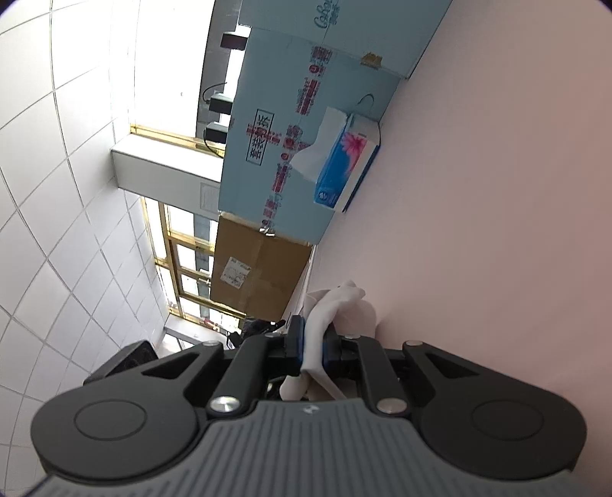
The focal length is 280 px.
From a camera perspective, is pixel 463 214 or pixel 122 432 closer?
pixel 122 432

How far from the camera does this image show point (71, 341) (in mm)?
2088

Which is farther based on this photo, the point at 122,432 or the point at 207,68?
the point at 207,68

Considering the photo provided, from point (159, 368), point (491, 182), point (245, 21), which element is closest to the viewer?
point (159, 368)

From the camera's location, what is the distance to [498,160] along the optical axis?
0.406 feet

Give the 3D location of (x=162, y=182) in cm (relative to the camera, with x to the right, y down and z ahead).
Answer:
(-137.1, -67.3, 236.6)

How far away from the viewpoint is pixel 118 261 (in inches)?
113.65

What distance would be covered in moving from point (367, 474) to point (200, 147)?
2.85 m

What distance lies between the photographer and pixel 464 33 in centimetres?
18.5

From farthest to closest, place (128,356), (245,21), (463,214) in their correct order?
1. (245,21)
2. (128,356)
3. (463,214)

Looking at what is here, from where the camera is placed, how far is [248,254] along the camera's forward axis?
0.84m

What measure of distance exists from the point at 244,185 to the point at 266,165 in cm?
8.1

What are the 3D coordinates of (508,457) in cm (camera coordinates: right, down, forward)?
(3.7, 3.8, 3.3)

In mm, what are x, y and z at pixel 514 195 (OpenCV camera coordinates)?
(97, -28, 107)

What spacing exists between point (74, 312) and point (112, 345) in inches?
44.94

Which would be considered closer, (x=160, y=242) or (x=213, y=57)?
(x=213, y=57)

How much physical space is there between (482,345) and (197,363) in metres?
0.11

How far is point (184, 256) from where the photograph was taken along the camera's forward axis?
13.233ft

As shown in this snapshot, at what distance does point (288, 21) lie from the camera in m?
0.31

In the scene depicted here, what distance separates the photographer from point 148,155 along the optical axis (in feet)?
7.40

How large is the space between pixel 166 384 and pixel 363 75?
0.50m

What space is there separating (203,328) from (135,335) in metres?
1.57

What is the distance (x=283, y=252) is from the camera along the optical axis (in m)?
0.82
